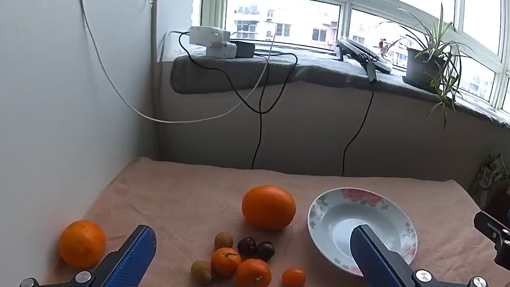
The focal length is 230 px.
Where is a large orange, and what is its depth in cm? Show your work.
Location: (269, 207)
Endpoints: (241, 207), (295, 207)
Size in the image = 295 - 241 = 54 px
True size ≈ 7.5 cm
Distance = focal length × true size / size in the image = 230 × 7.5 / 54 = 31.9 cm
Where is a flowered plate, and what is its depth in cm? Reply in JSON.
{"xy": [340, 209], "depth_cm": 35.3}
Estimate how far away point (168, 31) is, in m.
0.52
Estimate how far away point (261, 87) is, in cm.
51.4
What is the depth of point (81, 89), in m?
0.27
